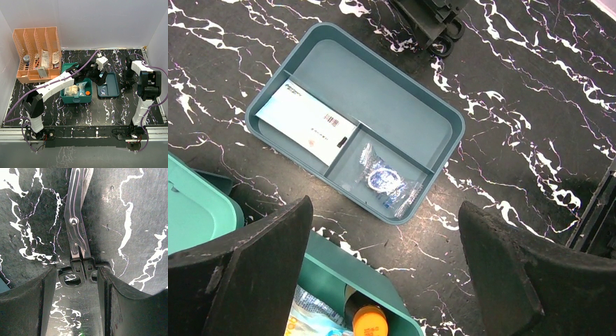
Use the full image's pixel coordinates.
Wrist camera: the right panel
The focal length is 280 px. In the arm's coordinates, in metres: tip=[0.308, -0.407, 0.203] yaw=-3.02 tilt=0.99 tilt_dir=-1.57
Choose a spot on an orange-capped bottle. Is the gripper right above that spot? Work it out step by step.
Orange-capped bottle: pixel (371, 320)
Going straight down, the gripper lands at: (361, 202)
Offset right in the image ≈ 0.002 m
Offset up in the image ≈ -0.096 m
Image right, in the arm's axes = (cos(yaw), sin(yaw)) = (cos(-3.02), sin(-3.02)) = (-0.993, -0.121)
Image up, in the arm's axes = (-sin(yaw), cos(yaw)) = (0.121, -0.993)
Move = offset right × image right + offset up × image up = 0.002 × (-0.993, -0.121) + (-0.096) × (0.121, -0.993) = (-0.014, 0.095) m
New position = tip + move = (0.308, -0.407) + (-0.014, 0.095) = (0.294, -0.312) m
Length of the move = √((-0.014)² + 0.095²) = 0.096 m
Lined up (within 0.02 m)? 0.096 ≥ 0.02, so no
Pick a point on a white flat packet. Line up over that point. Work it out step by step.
White flat packet: pixel (308, 119)
Going straight down, the gripper lands at: (361, 202)
Offset right in the image ≈ -0.063 m
Offset up in the image ≈ 0.095 m
Image right, in the arm's axes = (cos(yaw), sin(yaw)) = (cos(-3.02), sin(-3.02)) = (-0.993, -0.121)
Image up, in the arm's axes = (-sin(yaw), cos(yaw)) = (0.121, -0.993)
Move = offset right × image right + offset up × image up = -0.063 × (-0.993, -0.121) + 0.095 × (0.121, -0.993) = (0.074, -0.087) m
New position = tip + move = (0.308, -0.407) + (0.074, -0.087) = (0.382, -0.494) m
Length of the move = √(0.074² + (-0.087)²) = 0.114 m
Lined up to begin with (within 0.02 m)? 0.114 ≥ 0.02, so no
